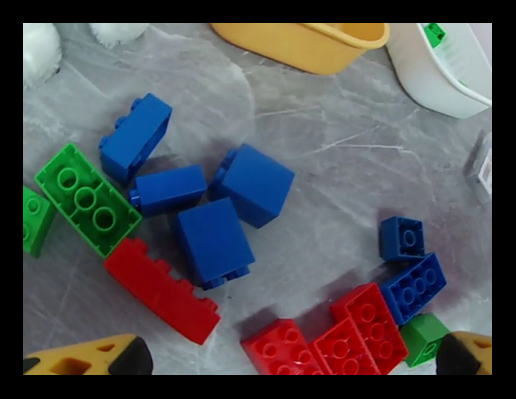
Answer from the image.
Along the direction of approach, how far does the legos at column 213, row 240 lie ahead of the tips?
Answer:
8.4 cm
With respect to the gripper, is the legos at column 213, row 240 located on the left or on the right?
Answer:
left
